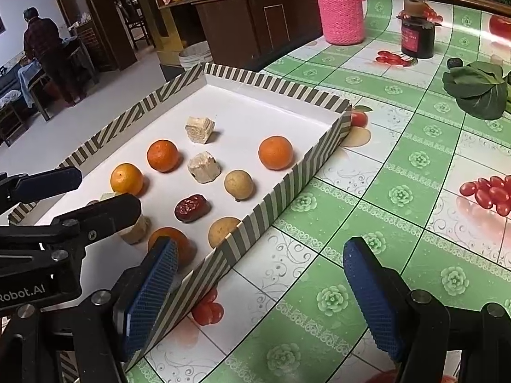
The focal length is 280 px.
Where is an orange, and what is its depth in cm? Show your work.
Position in the image: (275, 149)
Edge pixels: (258, 152), (293, 152)
Size in pixels = 293 - 258 = 35 px
Actual size ~ 3.1 cm
Depth = focal length * actual size / size in pixels = 280 * 3.1 / 35 = 24.8 cm
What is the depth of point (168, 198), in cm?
25.3
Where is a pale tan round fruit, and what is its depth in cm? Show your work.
Position in the image: (237, 182)
Edge pixels: (228, 173), (250, 195)
Size in pixels = sqrt((250 - 228)**2 + (195 - 173)**2) = 31 px
Actual size ~ 2.6 cm
Depth = focal length * actual size / size in pixels = 280 * 2.6 / 31 = 23.5 cm
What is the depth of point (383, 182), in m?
0.22
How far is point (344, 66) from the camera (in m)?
0.39
